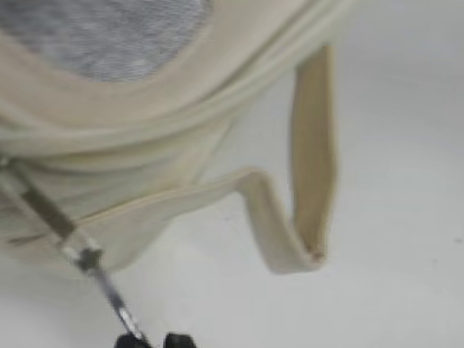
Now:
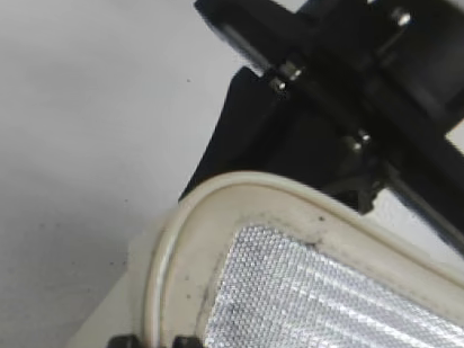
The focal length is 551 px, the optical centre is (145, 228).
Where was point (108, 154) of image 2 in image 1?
out of view
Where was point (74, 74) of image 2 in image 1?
out of view
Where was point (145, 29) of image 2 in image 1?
out of view
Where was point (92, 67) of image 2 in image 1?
out of view
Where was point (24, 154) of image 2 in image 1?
out of view
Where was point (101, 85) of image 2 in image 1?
out of view
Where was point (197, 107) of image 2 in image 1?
out of view
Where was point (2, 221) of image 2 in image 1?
out of view
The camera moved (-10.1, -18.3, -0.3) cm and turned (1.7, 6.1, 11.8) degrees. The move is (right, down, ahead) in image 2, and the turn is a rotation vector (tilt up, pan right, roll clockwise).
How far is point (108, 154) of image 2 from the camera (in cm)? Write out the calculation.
In image 1: out of view, so can't triangulate
Depth by eye ≈ 27.6 cm
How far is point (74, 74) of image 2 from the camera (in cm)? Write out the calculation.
In image 1: out of view, so can't triangulate
Depth by eye ≈ 28.4 cm
